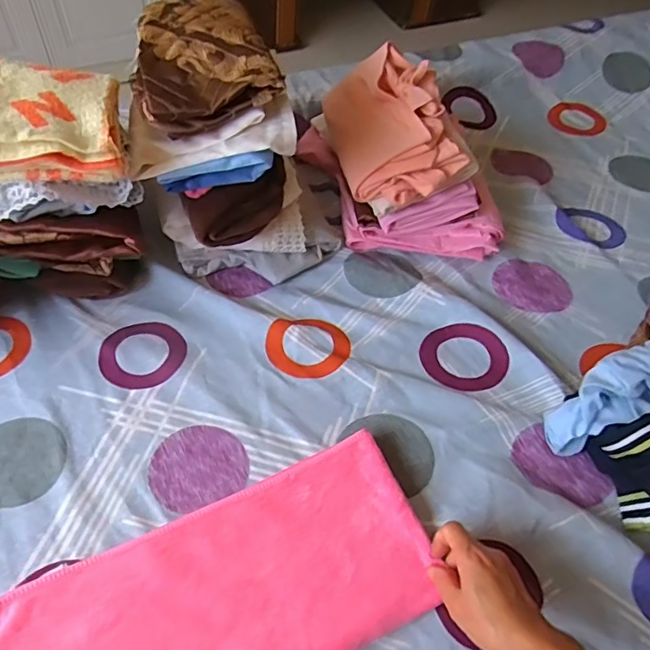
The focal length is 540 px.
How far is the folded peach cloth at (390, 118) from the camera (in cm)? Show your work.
Edges: (363, 60), (429, 197)
Actual size ~ 19.7 cm
Size in pixels = sqrt((429 - 363)**2 + (197 - 60)**2) = 152 px
Depth = focal length * actual size / size in pixels = 540 * 19.7 / 152 = 70.0 cm
